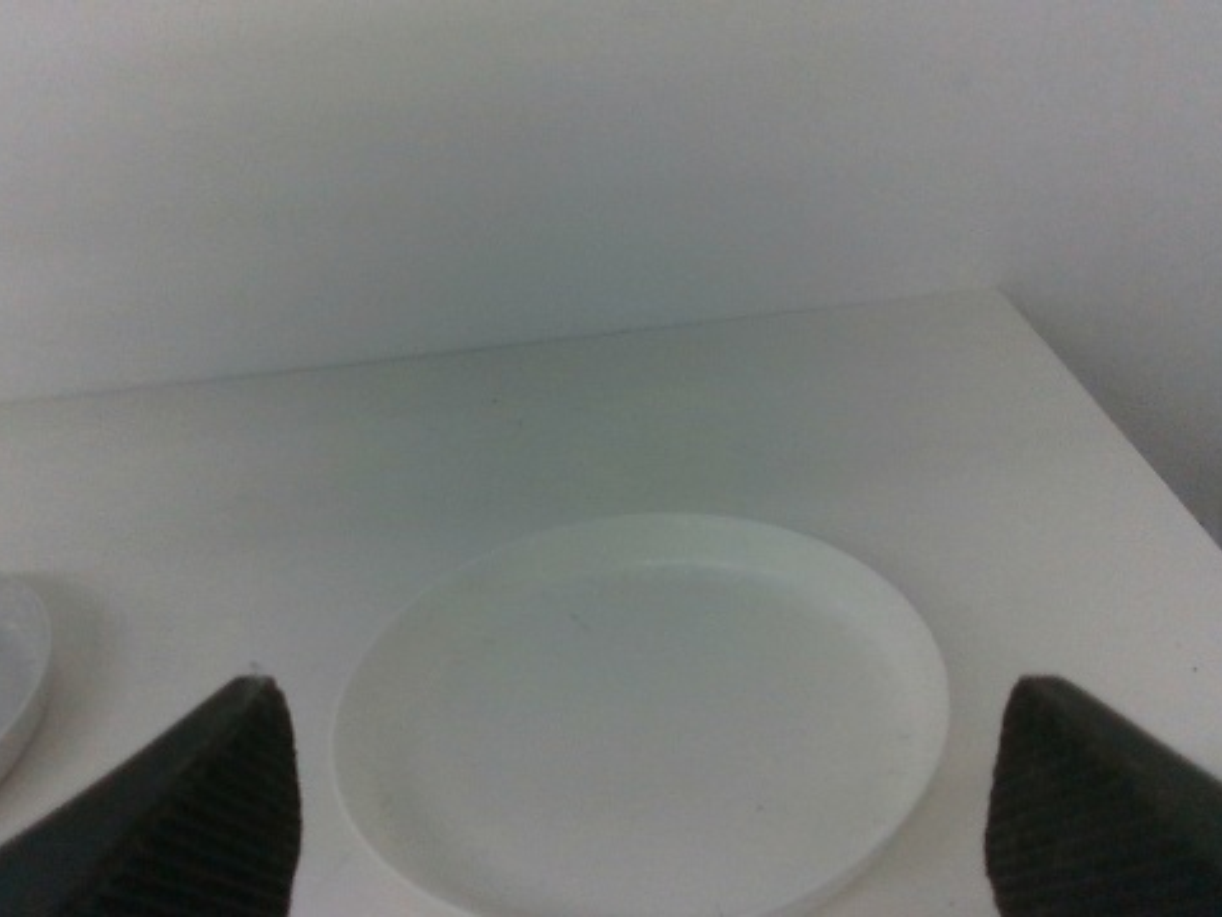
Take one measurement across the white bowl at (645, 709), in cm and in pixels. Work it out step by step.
Real size: about 18.1 cm
Edge pixels: (337, 715), (948, 715)
Size in the image = 948 - 337 = 611 px
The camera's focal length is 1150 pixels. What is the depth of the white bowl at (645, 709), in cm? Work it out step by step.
Distance = focal length * real size / size in the image = 1150 * 18.1 / 611 = 34.1 cm
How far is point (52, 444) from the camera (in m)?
0.61
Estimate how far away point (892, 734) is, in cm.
33.7
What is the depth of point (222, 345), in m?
0.65
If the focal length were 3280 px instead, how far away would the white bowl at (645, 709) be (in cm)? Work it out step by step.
Distance = focal length * real size / size in the image = 3280 * 18.1 / 611 = 97.2 cm
